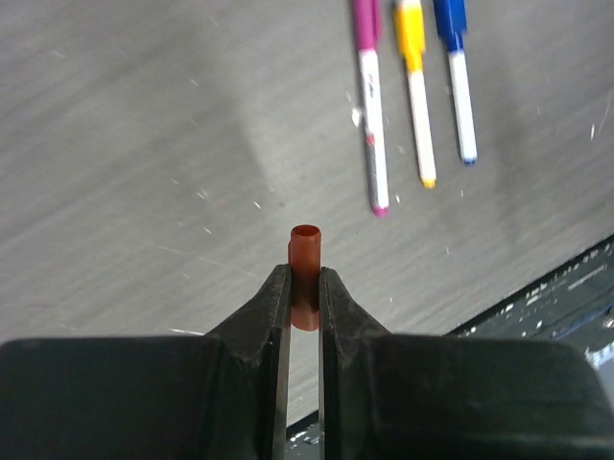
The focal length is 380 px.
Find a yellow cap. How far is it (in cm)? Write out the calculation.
Pixel: (408, 16)
Endpoints: (397, 39), (424, 35)
Apparent size = √((424 - 397)² + (39 - 35)²) = 27 px
Actual size ≈ 1.5 cm
Depth = focal length × actual size / apparent size = 380 × 1.5 / 27 = 21.1 cm
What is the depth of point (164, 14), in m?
0.189
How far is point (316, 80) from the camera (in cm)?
21.7
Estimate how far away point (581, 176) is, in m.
0.286
